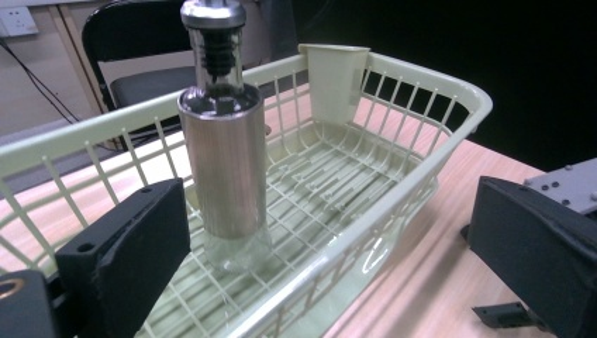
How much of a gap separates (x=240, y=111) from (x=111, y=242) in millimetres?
133

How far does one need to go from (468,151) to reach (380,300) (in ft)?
1.07

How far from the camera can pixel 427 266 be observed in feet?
1.08

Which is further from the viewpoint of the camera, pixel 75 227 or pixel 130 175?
pixel 130 175

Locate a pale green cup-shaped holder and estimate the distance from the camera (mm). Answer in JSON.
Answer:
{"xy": [335, 78], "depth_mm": 376}

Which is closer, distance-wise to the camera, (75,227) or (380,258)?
(380,258)

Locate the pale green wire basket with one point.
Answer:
(424, 169)

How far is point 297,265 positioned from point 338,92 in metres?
0.21

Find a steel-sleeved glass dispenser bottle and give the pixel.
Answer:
(227, 161)

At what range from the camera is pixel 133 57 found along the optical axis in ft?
2.99

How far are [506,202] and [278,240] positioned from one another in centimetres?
26.8

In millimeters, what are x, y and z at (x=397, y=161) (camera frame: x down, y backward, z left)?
(-11, -404, -131)

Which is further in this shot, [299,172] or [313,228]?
[299,172]

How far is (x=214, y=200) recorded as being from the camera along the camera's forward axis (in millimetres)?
221

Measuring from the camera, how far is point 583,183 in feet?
0.75

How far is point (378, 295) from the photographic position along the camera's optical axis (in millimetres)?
303

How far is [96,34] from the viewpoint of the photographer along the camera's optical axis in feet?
2.65

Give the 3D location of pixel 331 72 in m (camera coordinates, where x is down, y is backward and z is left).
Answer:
(-0.119, -0.375, -0.040)

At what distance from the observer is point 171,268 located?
0.09m

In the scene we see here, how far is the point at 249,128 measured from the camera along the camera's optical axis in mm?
195
